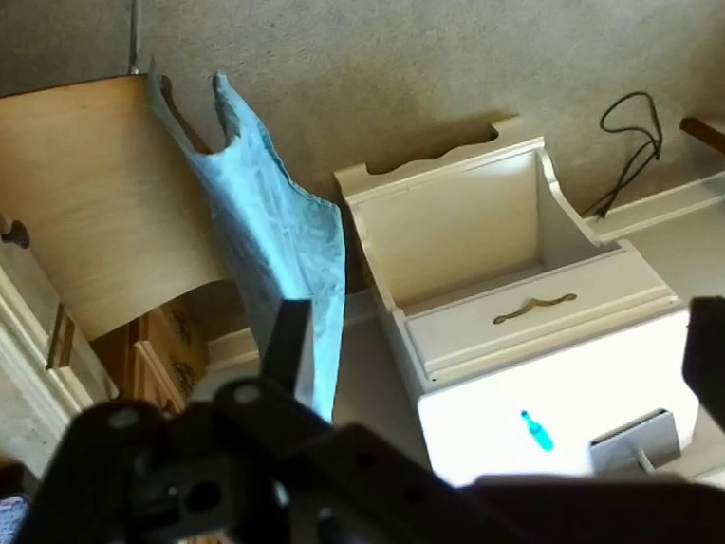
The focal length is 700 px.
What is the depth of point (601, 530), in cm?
8.7
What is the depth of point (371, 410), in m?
1.479
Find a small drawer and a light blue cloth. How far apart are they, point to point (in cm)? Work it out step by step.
Small drawer: pixel (591, 290), depth ≈ 111.3 cm
Light blue cloth: pixel (267, 234), depth ≈ 63.2 cm
Offset across the image ≈ 45.6 cm
Depth offset = 111.3 - 63.2 = 48.1 cm
Distance = √(offset across the image² + depth offset²) = √(45.6² + 48.1²) = 66.3 cm
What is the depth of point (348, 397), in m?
1.521
